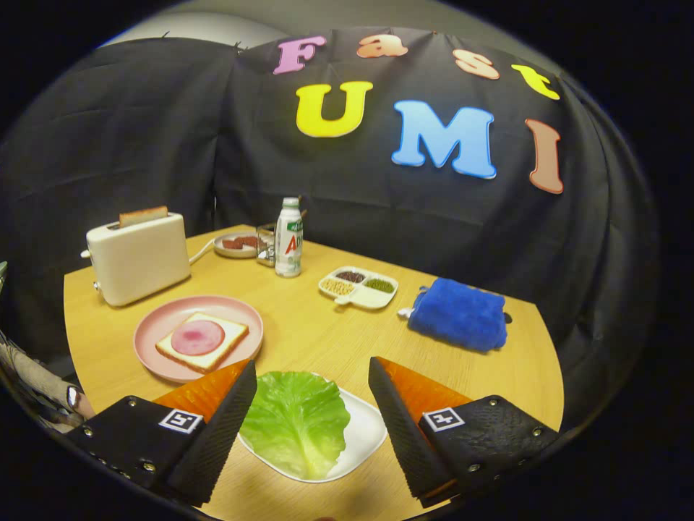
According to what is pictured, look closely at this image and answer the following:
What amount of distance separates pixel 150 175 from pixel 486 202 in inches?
50.26

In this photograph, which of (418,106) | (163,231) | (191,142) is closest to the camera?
(163,231)

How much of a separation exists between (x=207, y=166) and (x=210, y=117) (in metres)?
0.296

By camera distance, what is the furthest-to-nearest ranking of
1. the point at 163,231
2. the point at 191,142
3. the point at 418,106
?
1. the point at 191,142
2. the point at 418,106
3. the point at 163,231

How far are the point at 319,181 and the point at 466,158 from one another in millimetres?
501

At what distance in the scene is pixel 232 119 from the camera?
788mm

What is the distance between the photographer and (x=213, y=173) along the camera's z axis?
0.967m

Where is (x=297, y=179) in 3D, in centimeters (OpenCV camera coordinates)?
(-17.4, -34.7, 81.3)

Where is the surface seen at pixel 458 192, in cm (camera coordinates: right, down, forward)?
(33.8, -23.1, 62.7)

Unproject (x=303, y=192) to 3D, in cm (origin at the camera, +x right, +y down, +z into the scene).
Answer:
(-15.5, -28.7, 82.7)

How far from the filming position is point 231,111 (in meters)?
0.765

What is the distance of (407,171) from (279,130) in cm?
51.1

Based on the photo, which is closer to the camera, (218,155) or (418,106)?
(418,106)

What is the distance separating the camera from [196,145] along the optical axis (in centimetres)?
81.3

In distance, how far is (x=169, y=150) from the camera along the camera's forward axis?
708mm

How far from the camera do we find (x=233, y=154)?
0.878m

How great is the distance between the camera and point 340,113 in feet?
2.132

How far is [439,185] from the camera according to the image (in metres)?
0.642

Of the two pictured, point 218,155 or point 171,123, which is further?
point 218,155

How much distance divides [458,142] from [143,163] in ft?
3.870

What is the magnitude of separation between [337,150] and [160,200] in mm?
820

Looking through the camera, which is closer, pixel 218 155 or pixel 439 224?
pixel 439 224

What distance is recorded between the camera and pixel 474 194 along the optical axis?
60.9 centimetres
